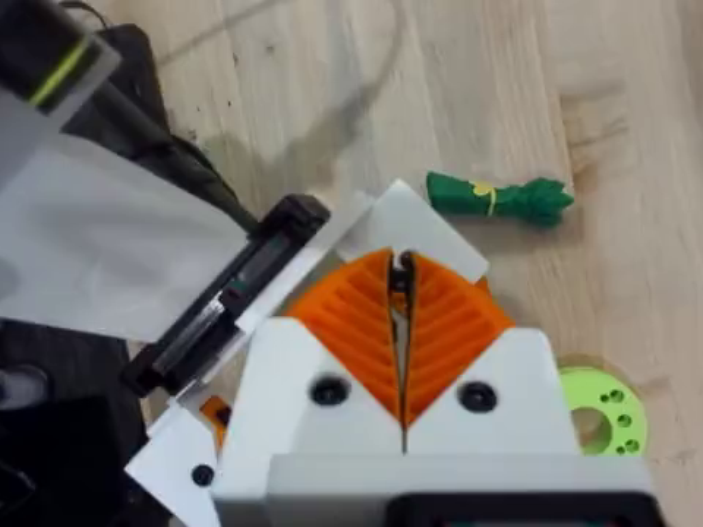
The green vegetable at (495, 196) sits 38 cm from the camera.
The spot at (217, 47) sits 41 cm from the camera.
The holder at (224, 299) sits 22 cm from the camera.
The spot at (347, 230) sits 22 cm from the camera.
